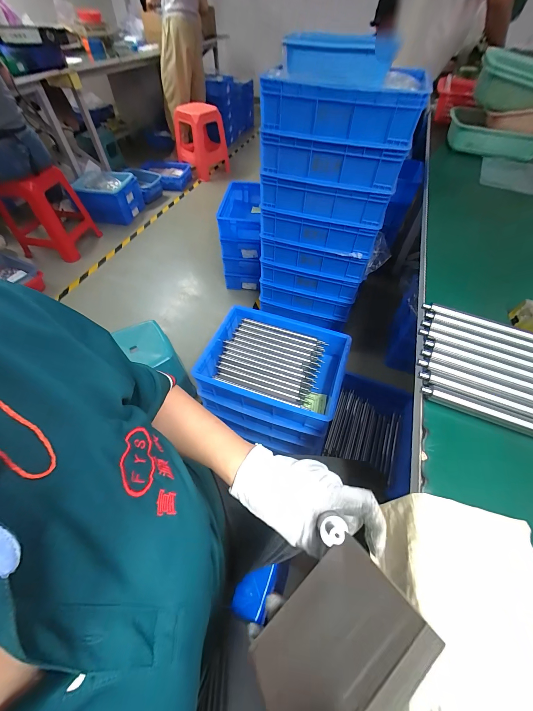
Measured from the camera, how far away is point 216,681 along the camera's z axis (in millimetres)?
331

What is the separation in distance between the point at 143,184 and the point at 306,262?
1852 mm

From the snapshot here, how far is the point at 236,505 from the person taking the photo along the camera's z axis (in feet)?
1.346

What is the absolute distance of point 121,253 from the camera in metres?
1.780

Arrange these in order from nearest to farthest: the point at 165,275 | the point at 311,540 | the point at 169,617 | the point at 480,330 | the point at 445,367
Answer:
1. the point at 169,617
2. the point at 311,540
3. the point at 445,367
4. the point at 480,330
5. the point at 165,275

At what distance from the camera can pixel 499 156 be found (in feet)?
2.648

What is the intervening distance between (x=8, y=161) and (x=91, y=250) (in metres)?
0.543

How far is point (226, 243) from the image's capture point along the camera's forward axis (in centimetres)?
134.6

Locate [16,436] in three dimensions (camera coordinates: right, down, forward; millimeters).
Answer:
(-140, 45, 153)

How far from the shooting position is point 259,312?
904mm

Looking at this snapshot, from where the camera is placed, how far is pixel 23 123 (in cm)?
126.8

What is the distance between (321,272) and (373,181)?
33.5cm

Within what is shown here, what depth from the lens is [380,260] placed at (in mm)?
1333

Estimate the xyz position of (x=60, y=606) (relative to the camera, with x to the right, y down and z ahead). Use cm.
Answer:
(-10.1, 12.4, 13.4)

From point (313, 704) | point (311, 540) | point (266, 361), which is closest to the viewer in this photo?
point (313, 704)

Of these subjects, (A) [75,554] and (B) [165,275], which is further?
(B) [165,275]

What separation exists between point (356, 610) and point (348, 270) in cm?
95.6

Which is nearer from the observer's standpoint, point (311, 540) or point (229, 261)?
point (311, 540)

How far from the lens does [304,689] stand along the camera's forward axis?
14.9 centimetres

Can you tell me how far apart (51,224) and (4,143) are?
1.185ft

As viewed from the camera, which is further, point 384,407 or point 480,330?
point 384,407

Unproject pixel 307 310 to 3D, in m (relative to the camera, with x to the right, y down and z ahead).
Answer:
(0.177, -0.195, 1.178)

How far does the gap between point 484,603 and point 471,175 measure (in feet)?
3.708
